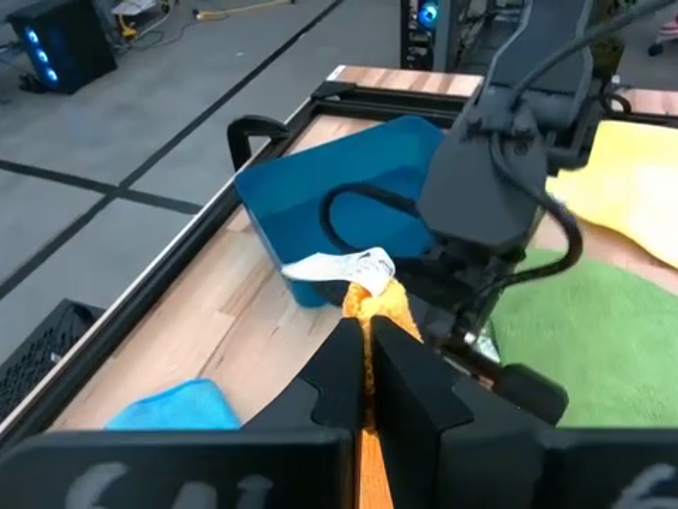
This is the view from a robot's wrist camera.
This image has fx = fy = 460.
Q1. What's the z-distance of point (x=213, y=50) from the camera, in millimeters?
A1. 3459 millimeters

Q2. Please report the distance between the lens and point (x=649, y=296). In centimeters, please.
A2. 44.0 centimeters

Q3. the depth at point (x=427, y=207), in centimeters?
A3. 24.2 centimeters

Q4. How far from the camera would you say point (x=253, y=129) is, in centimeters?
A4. 67.5 centimeters

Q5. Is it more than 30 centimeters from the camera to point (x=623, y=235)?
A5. Yes

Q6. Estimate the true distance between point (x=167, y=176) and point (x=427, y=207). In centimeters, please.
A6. 223.2 centimeters

